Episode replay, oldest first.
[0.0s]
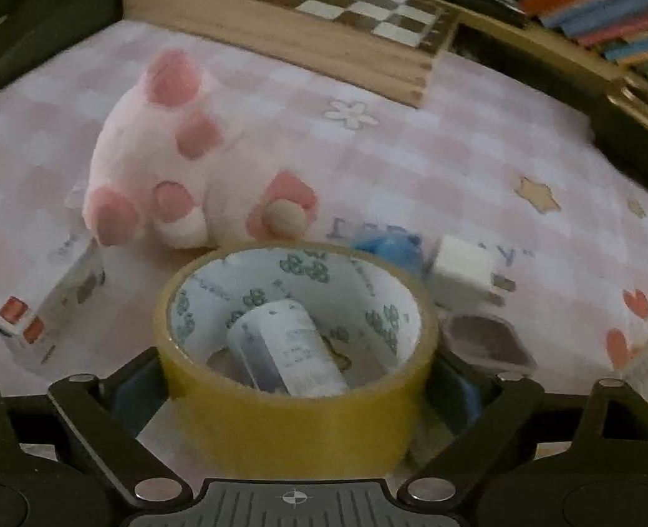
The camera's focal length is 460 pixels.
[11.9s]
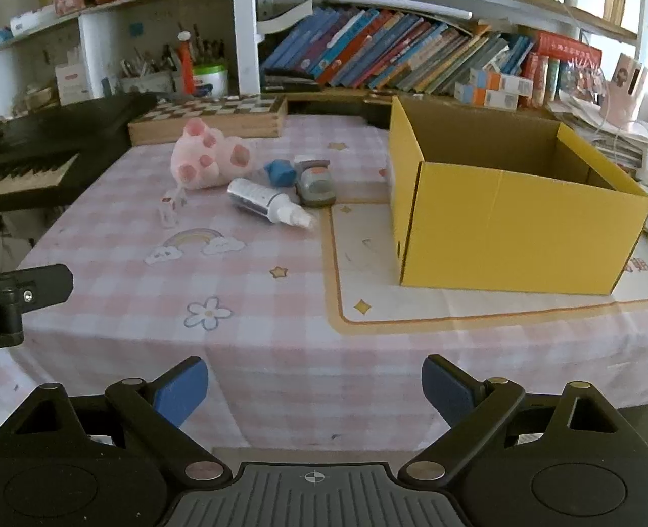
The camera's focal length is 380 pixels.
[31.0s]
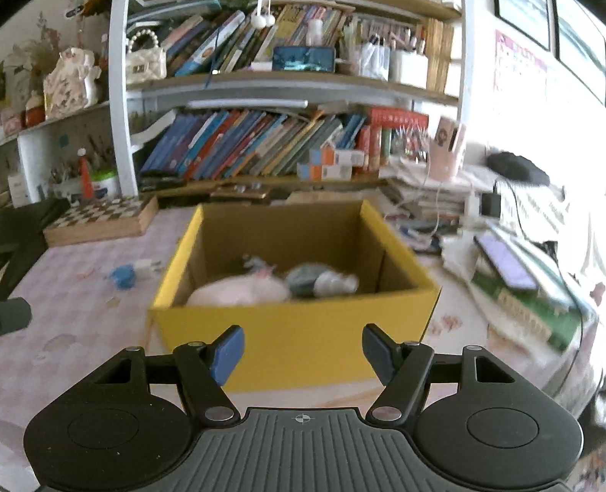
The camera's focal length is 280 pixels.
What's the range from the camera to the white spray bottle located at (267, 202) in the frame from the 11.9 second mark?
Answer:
around 38 centimetres
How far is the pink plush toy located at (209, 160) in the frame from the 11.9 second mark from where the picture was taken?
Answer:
around 43 centimetres
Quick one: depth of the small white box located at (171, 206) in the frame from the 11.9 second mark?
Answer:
around 39 centimetres
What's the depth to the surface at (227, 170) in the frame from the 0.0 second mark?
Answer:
around 17 centimetres
